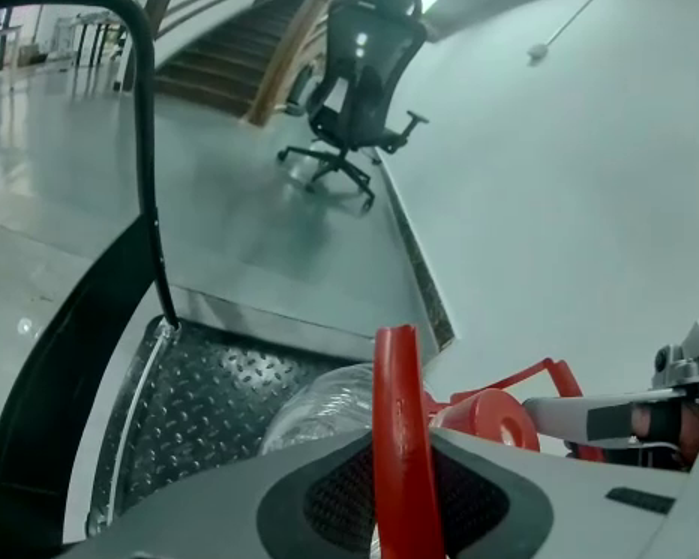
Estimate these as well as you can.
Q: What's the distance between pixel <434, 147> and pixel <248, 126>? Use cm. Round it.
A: 139 cm
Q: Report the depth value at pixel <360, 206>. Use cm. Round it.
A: 137 cm
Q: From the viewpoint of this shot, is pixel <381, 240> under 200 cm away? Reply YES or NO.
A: YES
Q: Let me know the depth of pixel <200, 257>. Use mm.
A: 608 mm
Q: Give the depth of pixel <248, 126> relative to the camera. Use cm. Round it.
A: 162 cm
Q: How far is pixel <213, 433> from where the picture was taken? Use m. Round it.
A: 0.41 m
